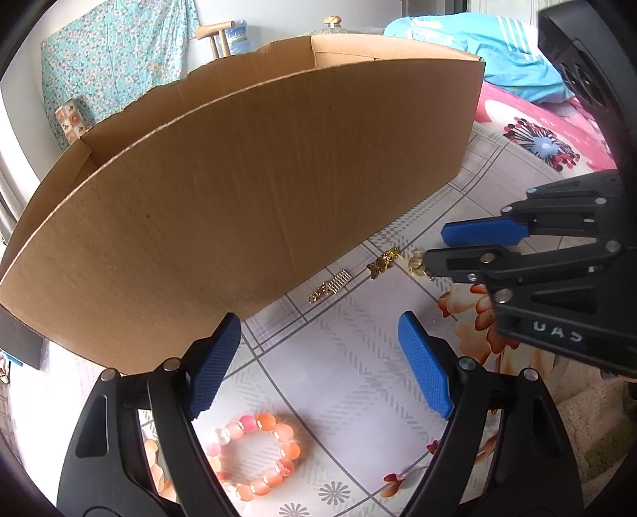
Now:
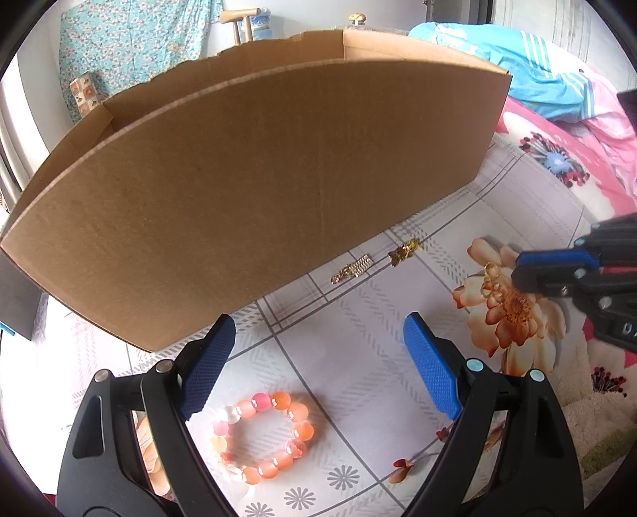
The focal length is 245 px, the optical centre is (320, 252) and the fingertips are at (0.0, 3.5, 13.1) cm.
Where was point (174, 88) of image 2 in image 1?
[146, 117]
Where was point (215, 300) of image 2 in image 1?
[195, 330]
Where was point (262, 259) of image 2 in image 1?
[239, 285]
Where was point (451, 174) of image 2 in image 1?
[432, 173]
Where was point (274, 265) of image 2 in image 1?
[251, 289]
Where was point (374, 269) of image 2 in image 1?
[353, 284]
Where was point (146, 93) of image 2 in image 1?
[120, 124]
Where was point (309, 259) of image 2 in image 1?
[286, 279]
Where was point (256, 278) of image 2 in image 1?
[233, 305]
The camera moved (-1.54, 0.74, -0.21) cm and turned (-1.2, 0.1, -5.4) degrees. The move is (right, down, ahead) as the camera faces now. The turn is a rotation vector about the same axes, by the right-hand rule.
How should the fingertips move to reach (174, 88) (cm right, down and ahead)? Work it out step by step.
In image 1: (146, 117)
Lens distortion: too large to triangulate
Depth by eye ≈ 17.5 cm
Right of the camera ≈ -15.1 cm
Down from the camera ≈ -17.0 cm
From the fingertips = (right, down, depth) - fingertips = (-15.1, -17.0, 17.5) - (0.0, 3.5, 13.1) = (-15.1, -20.5, 4.4) cm
Would closing now pinch that exact spot? no
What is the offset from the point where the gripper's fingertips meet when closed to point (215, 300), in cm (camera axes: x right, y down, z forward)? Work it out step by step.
In image 1: (195, 330)
Lens distortion: too large to triangulate
Depth by eye ≈ 11.4 cm
Right of the camera ≈ -5.3 cm
Down from the camera ≈ 2.4 cm
From the fingertips = (right, down, depth) - fingertips = (-5.3, 2.4, 11.4) - (0.0, 3.5, 13.1) = (-5.3, -1.1, -1.7) cm
Would closing now pinch that exact spot? no
